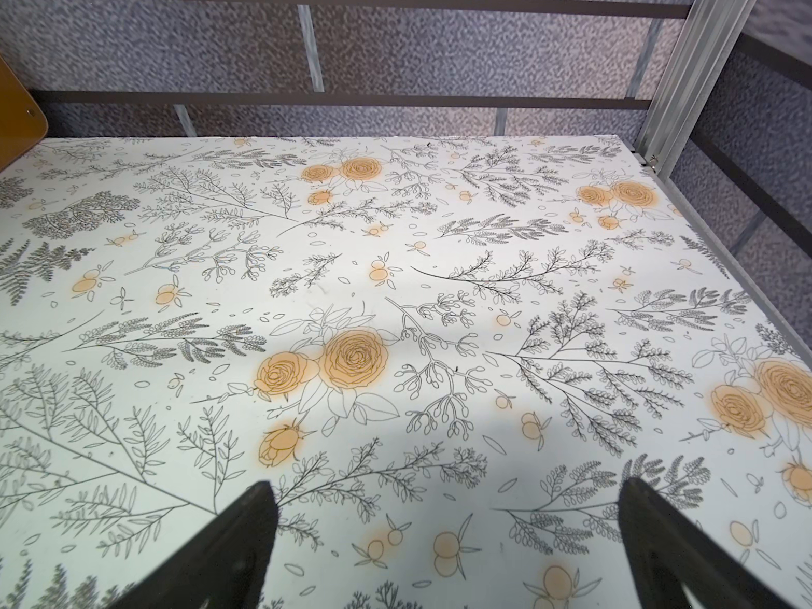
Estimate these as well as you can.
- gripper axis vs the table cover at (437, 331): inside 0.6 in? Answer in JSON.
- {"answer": false}
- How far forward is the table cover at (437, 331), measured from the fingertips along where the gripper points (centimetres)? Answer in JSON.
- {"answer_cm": 12.7}
